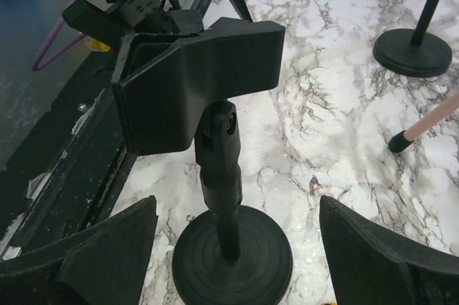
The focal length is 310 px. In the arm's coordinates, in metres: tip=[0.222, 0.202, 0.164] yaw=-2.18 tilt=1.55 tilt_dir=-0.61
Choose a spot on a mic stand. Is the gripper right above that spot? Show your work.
Mic stand: pixel (229, 271)
Going straight down, the gripper lands at: (241, 294)
Offset right in the picture ≈ -0.010 m
Offset up in the picture ≈ 0.019 m
Picture right, in the arm's axes = (cos(yaw), sin(yaw)) = (cos(-2.18), sin(-2.18)) = (-0.572, -0.820)
Picture up, in the arm's axes = (-sin(yaw), cos(yaw)) = (0.820, -0.572)
Move = offset right * picture right + offset up * picture up = -0.010 * (-0.572, -0.820) + 0.019 * (0.820, -0.572) = (0.021, -0.003) m
New position = tip + move = (0.222, 0.202) + (0.021, -0.003) = (0.243, 0.199) m
Length of the move = sqrt(0.021^2 + (-0.003)^2) = 0.021 m
Lined up (within 0.02 m)? 0.021 >= 0.02, so no
